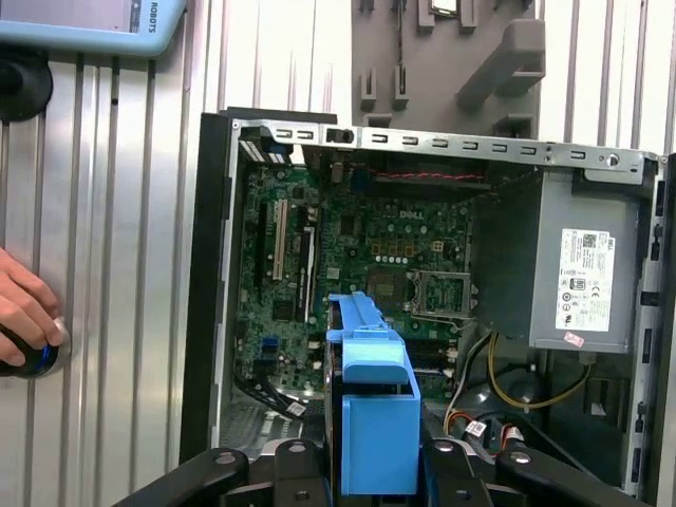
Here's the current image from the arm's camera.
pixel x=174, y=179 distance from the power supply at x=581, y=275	16in.
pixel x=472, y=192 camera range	14in.
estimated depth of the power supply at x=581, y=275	13in.
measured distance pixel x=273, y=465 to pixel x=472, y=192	11in.
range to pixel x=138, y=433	19in.
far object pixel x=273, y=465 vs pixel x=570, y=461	Pixel x=570, y=461.
